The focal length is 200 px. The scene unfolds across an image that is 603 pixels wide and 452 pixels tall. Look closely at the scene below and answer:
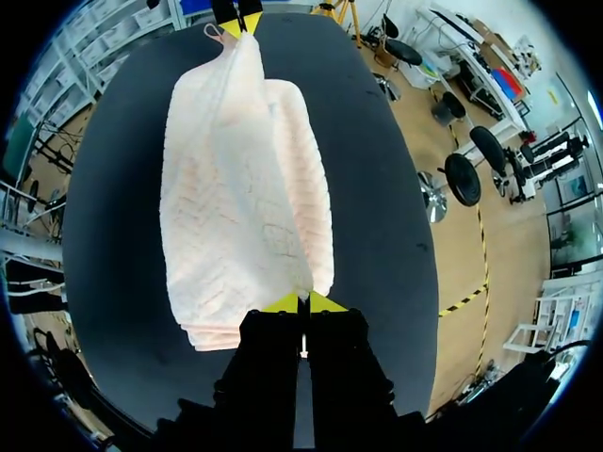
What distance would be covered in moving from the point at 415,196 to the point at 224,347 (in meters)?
0.320

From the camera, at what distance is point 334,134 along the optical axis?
0.264m

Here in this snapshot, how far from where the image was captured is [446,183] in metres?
1.146

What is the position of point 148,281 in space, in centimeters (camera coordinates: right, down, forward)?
(-20.9, 7.7, 19.4)

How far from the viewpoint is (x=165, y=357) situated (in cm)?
17.5

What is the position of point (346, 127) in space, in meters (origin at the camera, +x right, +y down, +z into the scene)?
(0.060, -0.143, 0.269)

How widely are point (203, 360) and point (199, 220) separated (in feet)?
0.591

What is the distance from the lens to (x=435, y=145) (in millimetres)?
1217

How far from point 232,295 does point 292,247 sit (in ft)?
0.260

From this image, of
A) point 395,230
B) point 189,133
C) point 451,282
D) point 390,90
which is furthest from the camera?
point 390,90

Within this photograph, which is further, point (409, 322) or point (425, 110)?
point (425, 110)

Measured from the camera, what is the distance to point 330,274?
196 mm

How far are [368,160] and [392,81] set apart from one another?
1.711 meters

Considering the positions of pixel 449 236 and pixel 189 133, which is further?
pixel 449 236

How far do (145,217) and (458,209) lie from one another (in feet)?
5.364

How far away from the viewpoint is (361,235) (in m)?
0.241

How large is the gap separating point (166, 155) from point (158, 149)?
0.182 feet

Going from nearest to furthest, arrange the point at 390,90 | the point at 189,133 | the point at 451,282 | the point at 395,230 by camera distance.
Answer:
the point at 189,133 < the point at 395,230 < the point at 451,282 < the point at 390,90

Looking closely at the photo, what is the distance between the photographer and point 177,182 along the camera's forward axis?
194 mm

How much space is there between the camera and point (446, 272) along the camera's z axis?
3.412 ft

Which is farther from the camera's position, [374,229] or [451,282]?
[451,282]

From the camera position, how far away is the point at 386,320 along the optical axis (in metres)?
0.225

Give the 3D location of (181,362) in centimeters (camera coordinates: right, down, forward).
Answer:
(-16.9, 18.8, 17.9)
